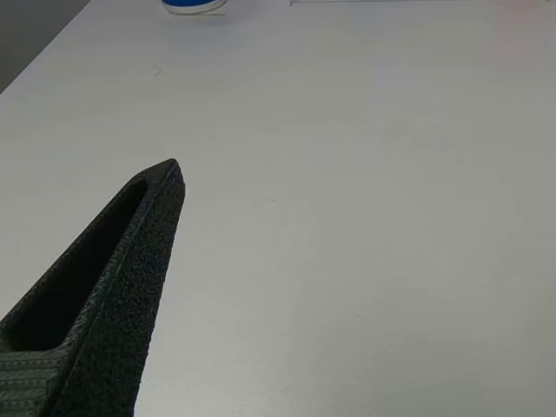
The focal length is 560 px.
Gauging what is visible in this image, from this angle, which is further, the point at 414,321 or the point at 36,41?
the point at 36,41

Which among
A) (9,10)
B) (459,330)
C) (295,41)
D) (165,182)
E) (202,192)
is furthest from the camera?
(9,10)

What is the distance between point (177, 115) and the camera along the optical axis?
0.41 m

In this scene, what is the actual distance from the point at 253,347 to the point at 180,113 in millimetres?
207

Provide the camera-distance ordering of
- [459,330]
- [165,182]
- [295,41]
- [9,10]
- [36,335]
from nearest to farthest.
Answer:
[36,335]
[165,182]
[459,330]
[295,41]
[9,10]

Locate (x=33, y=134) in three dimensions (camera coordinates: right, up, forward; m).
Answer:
(-0.166, 0.052, 0.415)

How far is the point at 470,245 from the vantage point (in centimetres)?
28.5

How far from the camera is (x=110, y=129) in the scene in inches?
16.03

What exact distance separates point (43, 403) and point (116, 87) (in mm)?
405

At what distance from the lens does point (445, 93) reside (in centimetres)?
39.1

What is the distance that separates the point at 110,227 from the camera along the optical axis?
0.10m

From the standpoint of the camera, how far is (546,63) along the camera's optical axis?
1.329 ft

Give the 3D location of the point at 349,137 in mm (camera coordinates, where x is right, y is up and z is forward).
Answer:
(48, 47, 366)

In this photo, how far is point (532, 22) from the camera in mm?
455

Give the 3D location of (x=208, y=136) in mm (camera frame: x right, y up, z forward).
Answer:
(-44, 48, 387)

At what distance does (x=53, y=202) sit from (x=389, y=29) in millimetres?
295

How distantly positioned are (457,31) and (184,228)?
292 mm

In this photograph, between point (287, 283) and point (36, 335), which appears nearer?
point (36, 335)

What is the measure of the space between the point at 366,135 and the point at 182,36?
8.73 inches

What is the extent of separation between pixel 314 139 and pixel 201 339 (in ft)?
0.52

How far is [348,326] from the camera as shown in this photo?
26.2 cm

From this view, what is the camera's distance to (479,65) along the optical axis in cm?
41.4

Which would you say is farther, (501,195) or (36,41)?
(36,41)
